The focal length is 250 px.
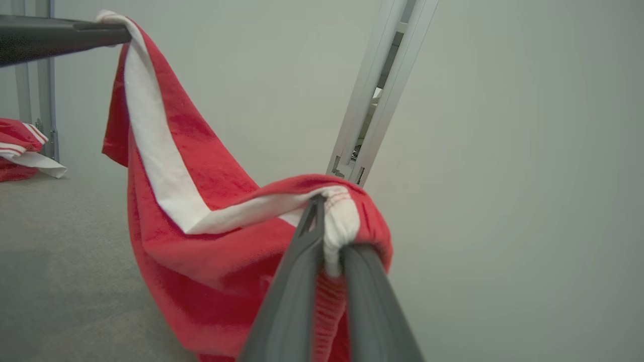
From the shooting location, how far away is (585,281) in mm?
373

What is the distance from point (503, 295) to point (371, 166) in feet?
1.045

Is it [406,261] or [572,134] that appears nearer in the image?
[572,134]

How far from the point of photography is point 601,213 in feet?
1.146

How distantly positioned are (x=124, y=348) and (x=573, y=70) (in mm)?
609

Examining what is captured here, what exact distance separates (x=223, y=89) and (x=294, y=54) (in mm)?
182

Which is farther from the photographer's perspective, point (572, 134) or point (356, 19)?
point (356, 19)

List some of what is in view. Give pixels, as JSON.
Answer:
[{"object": "garment", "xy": [201, 262]}]

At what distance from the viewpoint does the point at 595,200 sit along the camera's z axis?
350 mm

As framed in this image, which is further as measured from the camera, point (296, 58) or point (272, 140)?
point (272, 140)

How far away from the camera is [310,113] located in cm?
48.3

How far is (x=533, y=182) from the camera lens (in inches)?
14.76

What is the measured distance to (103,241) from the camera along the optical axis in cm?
28.8

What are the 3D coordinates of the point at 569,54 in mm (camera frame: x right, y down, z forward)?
(348, -178, 331)

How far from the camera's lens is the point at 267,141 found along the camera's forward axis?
526mm

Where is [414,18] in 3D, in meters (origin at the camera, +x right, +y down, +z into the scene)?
(0.151, -0.265, 0.399)

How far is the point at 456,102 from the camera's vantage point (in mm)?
393

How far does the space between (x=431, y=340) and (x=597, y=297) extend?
11.02 inches
